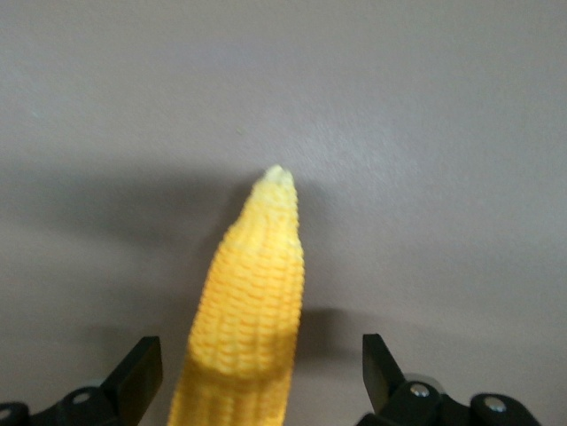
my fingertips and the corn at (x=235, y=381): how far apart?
0.035 m.
